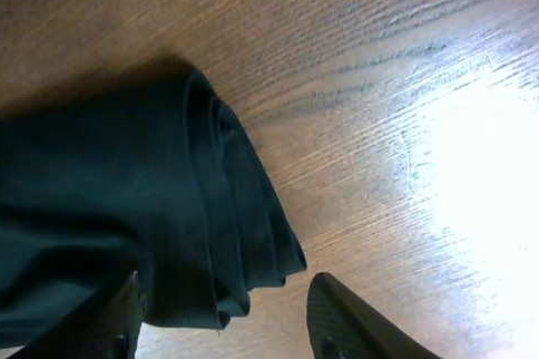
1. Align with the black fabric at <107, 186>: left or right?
That's left.
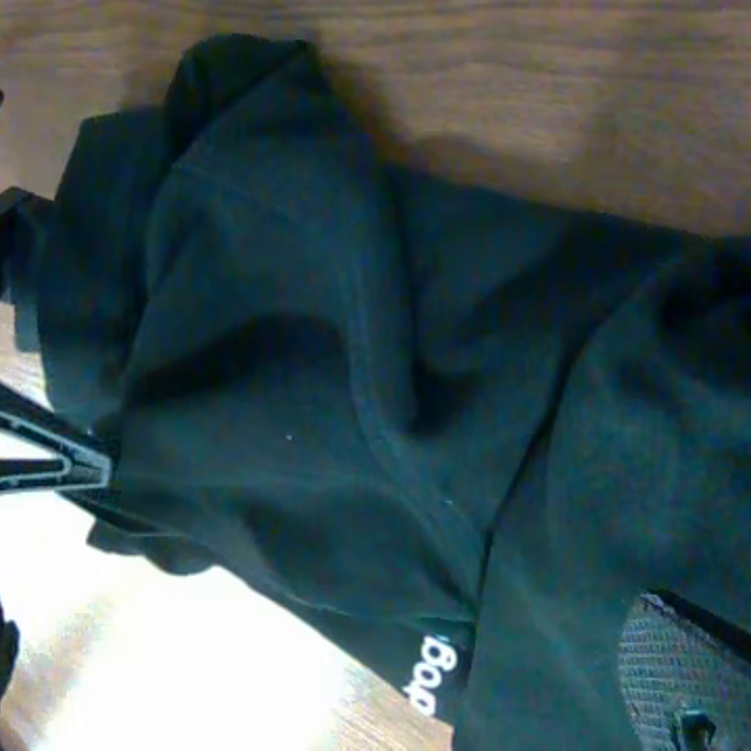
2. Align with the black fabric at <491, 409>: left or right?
That's right.
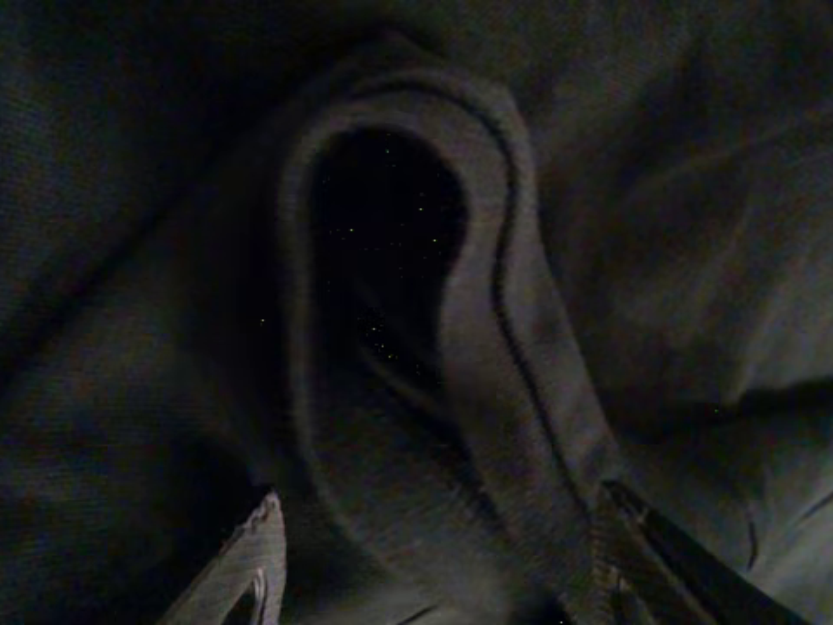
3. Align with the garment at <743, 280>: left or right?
That's right.
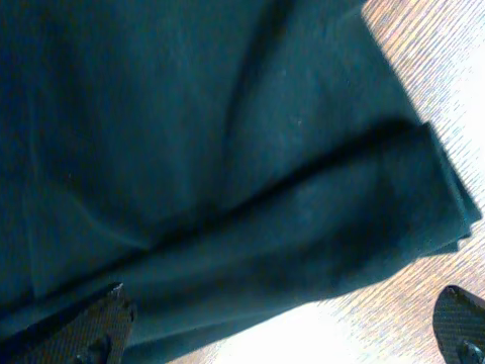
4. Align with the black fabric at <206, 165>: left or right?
That's left.
